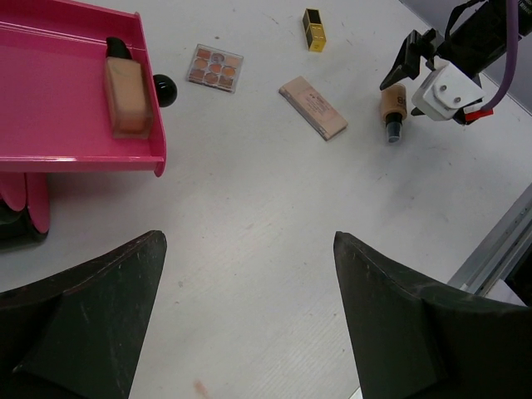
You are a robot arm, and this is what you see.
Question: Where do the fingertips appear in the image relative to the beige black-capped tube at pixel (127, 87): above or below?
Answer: Below

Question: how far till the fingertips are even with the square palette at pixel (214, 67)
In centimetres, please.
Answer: 36.8 cm

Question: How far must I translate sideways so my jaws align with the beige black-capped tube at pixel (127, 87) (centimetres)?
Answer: 11.1 cm to the left

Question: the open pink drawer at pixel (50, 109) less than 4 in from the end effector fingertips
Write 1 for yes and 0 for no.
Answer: 0

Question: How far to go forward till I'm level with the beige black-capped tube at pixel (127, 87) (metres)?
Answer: 0.173 m

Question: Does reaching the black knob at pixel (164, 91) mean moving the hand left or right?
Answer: Left

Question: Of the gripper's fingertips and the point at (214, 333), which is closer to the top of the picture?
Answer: The gripper's fingertips

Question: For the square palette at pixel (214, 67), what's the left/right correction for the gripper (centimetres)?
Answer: 6.3 cm to the left

